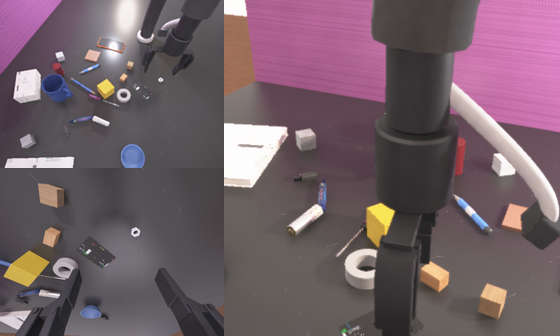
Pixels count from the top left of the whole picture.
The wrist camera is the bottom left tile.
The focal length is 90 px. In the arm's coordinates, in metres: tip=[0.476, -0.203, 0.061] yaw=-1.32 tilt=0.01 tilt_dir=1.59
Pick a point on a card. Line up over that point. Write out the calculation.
Card: at (95, 252)
Going straight down, the gripper lands at: (115, 241)
Error right in the image ≈ -0.047 m
Error up in the image ≈ -0.032 m
Image right, in the arm's axes = (cos(yaw), sin(yaw)) = (cos(-1.32), sin(-1.32)) = (0.248, -0.969)
Image up, in the arm's axes = (-sin(yaw), cos(yaw)) = (0.969, 0.248)
Move = error right · image right + error up · image up = -0.047 · (0.248, -0.969) + (-0.032) · (0.969, 0.248) = (-0.043, 0.038) m
New position = tip + move = (0.476, -0.203) + (-0.043, 0.038) = (0.433, -0.165) m
Length of the move = √((-0.043)² + 0.038²) = 0.057 m
Lined up already (within 0.02 m)? 0.057 ≥ 0.02, so no
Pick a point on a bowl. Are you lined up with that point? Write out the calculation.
Bowl: at (90, 312)
Going straight down, the gripper lands at: (115, 241)
Error right in the image ≈ -0.094 m
Error up in the image ≈ -0.333 m
Image right, in the arm's axes = (cos(yaw), sin(yaw)) = (cos(-1.32), sin(-1.32)) = (0.248, -0.969)
Image up, in the arm's axes = (-sin(yaw), cos(yaw)) = (0.969, 0.248)
Move = error right · image right + error up · image up = -0.094 · (0.248, -0.969) + (-0.333) · (0.969, 0.248) = (-0.346, 0.009) m
New position = tip + move = (0.476, -0.203) + (-0.346, 0.009) = (0.130, -0.194) m
Length of the move = √((-0.346)² + 0.009²) = 0.346 m
Lined up (within 0.02 m)? 0.346 ≥ 0.02, so no
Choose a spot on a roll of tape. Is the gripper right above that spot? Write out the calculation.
Roll of tape: at (62, 270)
Going straight down, the gripper lands at: (115, 241)
Error right in the image ≈ -0.141 m
Error up in the image ≈ -0.085 m
Image right, in the arm's axes = (cos(yaw), sin(yaw)) = (cos(-1.32), sin(-1.32)) = (0.248, -0.969)
Image up, in the arm's axes = (-sin(yaw), cos(yaw)) = (0.969, 0.248)
Move = error right · image right + error up · image up = -0.141 · (0.248, -0.969) + (-0.085) · (0.969, 0.248) = (-0.117, 0.116) m
New position = tip + move = (0.476, -0.203) + (-0.117, 0.116) = (0.359, -0.087) m
Length of the move = √((-0.117)² + 0.116²) = 0.165 m
Lined up (within 0.02 m)? 0.165 ≥ 0.02, so no
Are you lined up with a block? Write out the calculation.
Block: at (51, 237)
Going straight down, the gripper lands at: (115, 241)
Error right in the image ≈ -0.127 m
Error up in the image ≈ 0.018 m
Image right, in the arm's axes = (cos(yaw), sin(yaw)) = (cos(-1.32), sin(-1.32)) = (0.248, -0.969)
Image up, in the arm's axes = (-sin(yaw), cos(yaw)) = (0.969, 0.248)
Move = error right · image right + error up · image up = -0.127 · (0.248, -0.969) + 0.018 · (0.969, 0.248) = (-0.014, 0.128) m
New position = tip + move = (0.476, -0.203) + (-0.014, 0.128) = (0.462, -0.075) m
Length of the move = √((-0.014)² + 0.128²) = 0.129 m
Lined up (within 0.02 m)? 0.129 ≥ 0.02, so no
